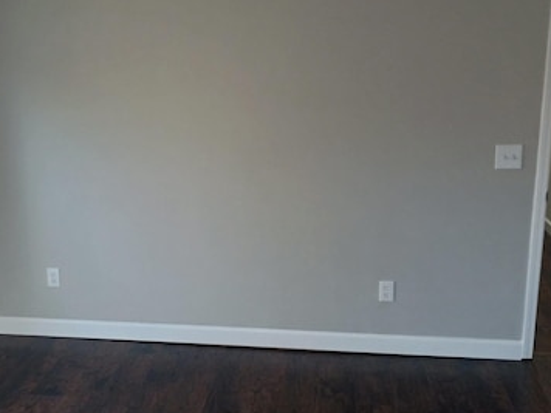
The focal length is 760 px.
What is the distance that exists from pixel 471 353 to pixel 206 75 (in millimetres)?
2187

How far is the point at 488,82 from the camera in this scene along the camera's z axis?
4.17 m

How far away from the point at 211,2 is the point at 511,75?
5.31 feet

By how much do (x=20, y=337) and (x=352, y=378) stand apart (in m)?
2.07

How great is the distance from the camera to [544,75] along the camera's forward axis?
163 inches

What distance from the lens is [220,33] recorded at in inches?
165

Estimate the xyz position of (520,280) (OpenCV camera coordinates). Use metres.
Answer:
(1.35, 0.42, 4.39)

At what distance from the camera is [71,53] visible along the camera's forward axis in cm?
428

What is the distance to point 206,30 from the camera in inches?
166

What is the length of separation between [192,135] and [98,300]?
1196 millimetres

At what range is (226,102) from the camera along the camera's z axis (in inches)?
168

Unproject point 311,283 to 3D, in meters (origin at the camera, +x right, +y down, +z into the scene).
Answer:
(0.21, 0.45, 4.47)

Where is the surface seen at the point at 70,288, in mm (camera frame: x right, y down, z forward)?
(-1266, 506, 4600)

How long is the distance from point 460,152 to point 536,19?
751 millimetres

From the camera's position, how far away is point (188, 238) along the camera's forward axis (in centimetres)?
447

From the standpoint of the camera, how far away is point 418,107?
4214 millimetres

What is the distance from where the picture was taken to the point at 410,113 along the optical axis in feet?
13.8

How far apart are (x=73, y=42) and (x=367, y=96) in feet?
5.46
